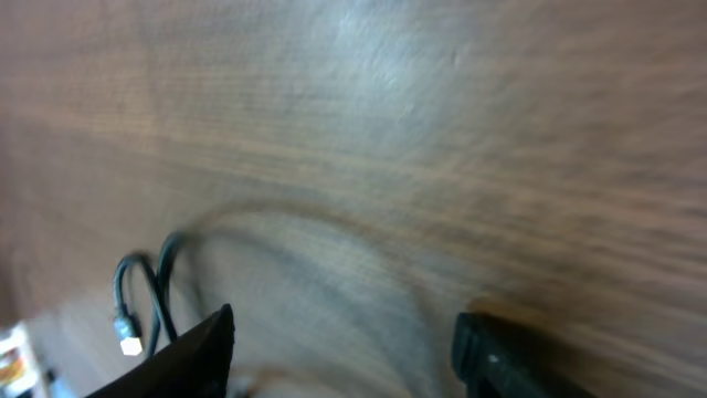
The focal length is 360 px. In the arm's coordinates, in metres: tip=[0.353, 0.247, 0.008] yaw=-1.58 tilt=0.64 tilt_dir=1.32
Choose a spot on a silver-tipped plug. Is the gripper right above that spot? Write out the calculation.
Silver-tipped plug: at (129, 338)
Going straight down, the gripper lands at: (387, 297)
Offset right in the picture ≈ -0.214 m
Offset up in the picture ≈ -0.113 m
Picture right, in the arm's axes = (cos(yaw), sin(yaw)) = (cos(-1.58), sin(-1.58)) = (-0.009, -1.000)
Picture up, in the arm's axes = (-sin(yaw), cos(yaw)) = (1.000, -0.009)
Move = offset right · picture right + offset up · picture up = -0.214 · (-0.009, -1.000) + (-0.113) · (1.000, -0.009) = (-0.111, 0.215) m
Goal = tip + move = (0.353, 0.247) + (-0.111, 0.215) = (0.242, 0.462) m
Distance to move = √((-0.111)² + 0.215²) = 0.242 m
Lined up (within 0.02 m)? 0.242 ≥ 0.02, so no
